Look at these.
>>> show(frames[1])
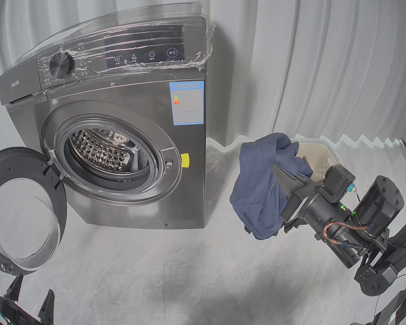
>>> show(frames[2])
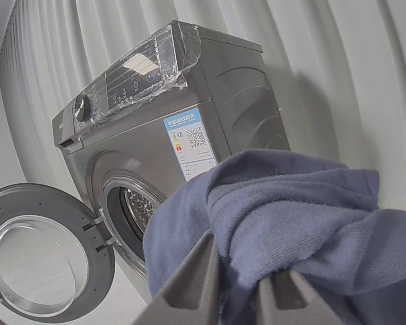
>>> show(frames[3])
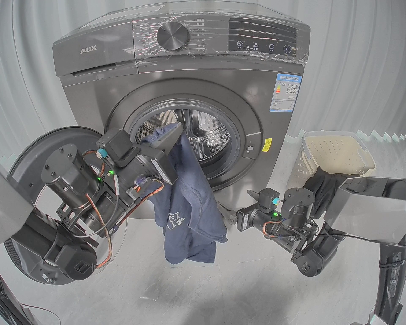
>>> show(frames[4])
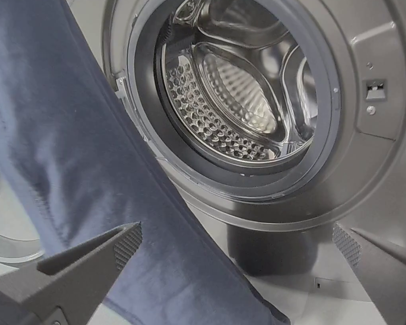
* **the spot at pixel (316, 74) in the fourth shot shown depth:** 15.8 centimetres
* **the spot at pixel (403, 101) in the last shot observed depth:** 12.1 centimetres
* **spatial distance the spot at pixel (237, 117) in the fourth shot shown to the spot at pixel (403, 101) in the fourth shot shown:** 45.9 centimetres
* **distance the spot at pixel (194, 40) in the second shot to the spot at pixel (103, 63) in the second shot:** 110.6 centimetres
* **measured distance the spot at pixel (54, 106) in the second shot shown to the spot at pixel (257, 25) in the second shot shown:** 183.5 centimetres
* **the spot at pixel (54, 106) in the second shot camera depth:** 162.0 centimetres
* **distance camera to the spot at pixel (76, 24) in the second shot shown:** 113.6 centimetres
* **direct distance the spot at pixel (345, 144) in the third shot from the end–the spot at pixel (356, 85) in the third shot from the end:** 22.9 centimetres
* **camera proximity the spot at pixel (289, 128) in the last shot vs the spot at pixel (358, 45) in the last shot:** the spot at pixel (358, 45) in the last shot
